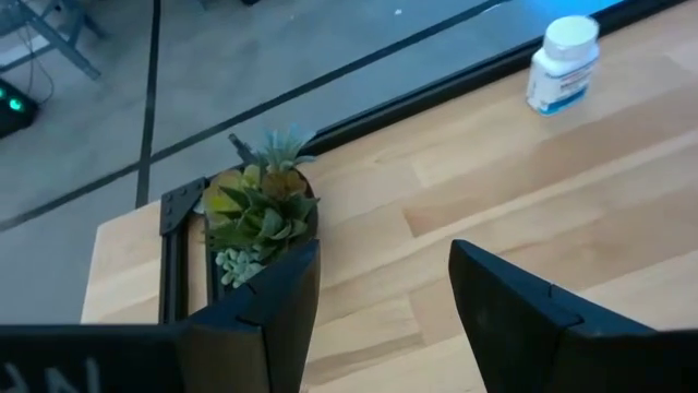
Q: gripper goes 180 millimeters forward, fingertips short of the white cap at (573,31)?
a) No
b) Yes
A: b)
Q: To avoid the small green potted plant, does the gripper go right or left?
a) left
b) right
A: b)
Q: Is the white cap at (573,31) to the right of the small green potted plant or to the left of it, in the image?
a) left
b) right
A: b)
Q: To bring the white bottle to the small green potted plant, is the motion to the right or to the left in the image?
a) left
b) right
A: a)
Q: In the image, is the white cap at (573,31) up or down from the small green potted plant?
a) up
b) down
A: a)
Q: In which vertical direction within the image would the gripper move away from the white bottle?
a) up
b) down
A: b)
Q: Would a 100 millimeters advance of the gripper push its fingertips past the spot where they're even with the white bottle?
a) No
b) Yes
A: a)
